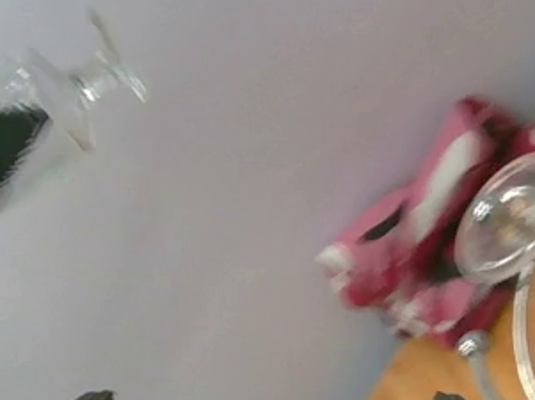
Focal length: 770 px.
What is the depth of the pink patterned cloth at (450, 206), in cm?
82.5
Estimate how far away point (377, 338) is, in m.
0.972
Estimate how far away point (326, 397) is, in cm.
98.7
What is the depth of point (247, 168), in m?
0.841
